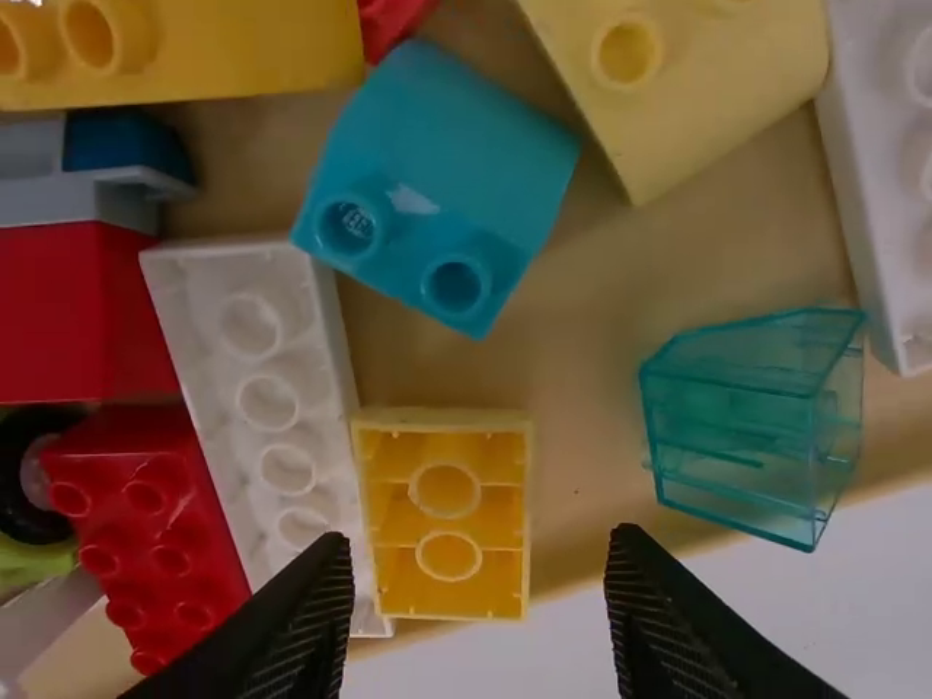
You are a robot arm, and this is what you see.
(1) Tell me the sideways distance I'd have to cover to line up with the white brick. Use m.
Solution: 0.041m left
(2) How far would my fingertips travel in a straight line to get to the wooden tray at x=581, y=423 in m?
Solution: 0.040m
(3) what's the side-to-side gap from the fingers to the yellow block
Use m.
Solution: 0.007m left
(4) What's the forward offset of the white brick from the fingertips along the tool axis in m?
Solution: 0.026m
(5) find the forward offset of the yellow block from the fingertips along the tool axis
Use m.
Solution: 0.016m
